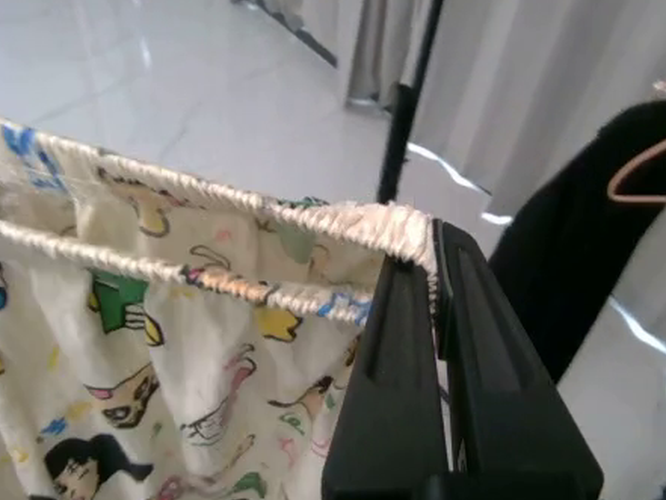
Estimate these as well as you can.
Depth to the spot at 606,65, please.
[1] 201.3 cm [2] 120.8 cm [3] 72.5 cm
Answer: 2
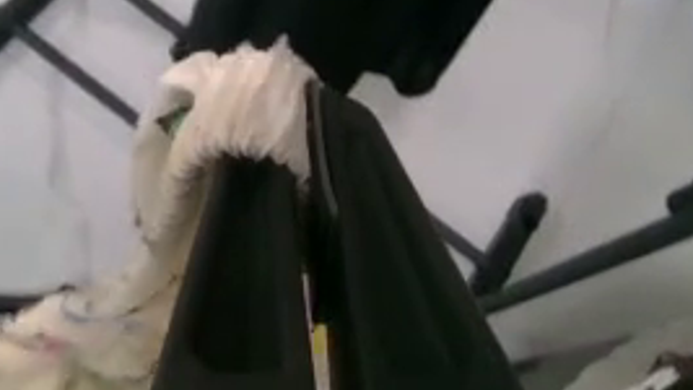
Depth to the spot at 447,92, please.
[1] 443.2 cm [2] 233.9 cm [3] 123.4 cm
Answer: 3
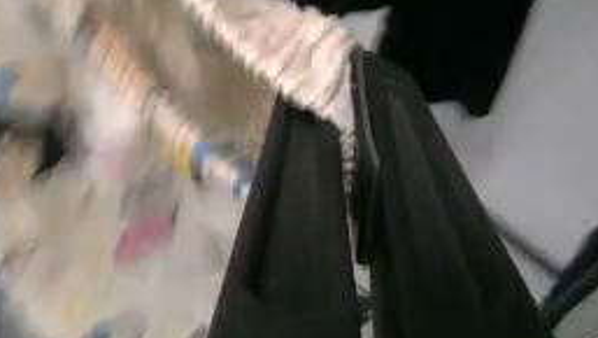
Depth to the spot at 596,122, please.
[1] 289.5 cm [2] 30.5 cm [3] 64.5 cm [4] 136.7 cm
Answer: 4
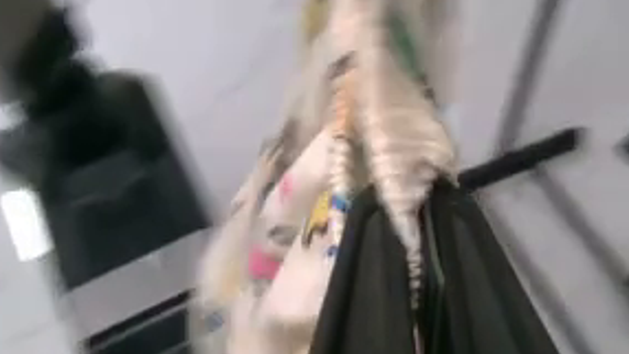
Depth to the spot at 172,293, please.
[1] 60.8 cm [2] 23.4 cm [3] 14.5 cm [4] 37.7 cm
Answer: 1
